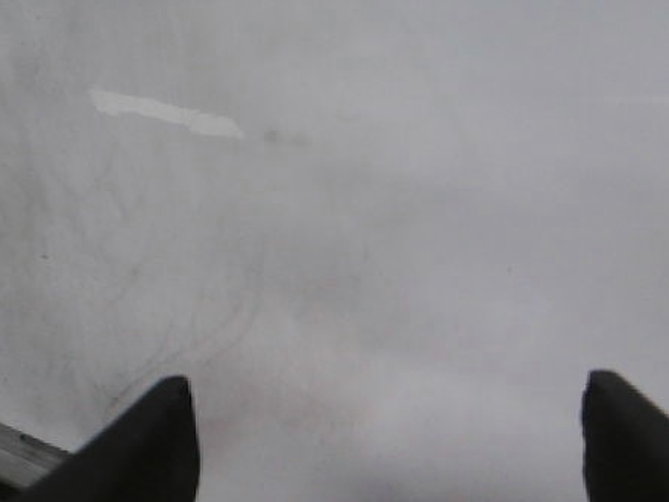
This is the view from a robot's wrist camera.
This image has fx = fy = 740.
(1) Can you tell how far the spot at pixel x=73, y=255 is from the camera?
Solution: Approximately 28 centimeters.
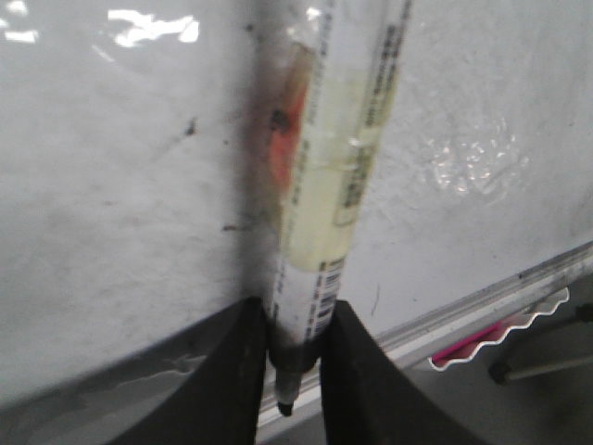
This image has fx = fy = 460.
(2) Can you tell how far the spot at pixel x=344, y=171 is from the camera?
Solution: Approximately 8 centimeters.
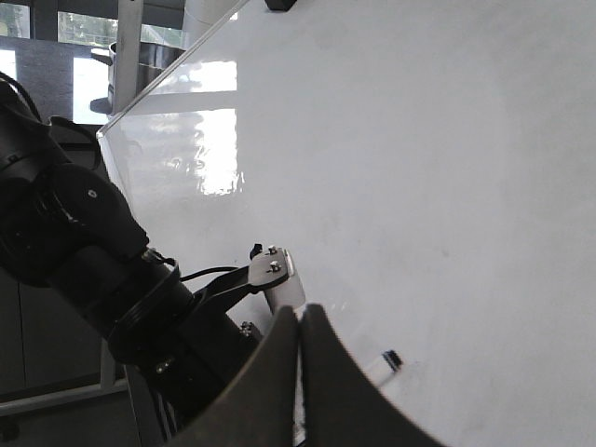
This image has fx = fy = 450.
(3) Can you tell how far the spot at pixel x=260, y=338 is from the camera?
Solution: Approximately 32 centimeters.
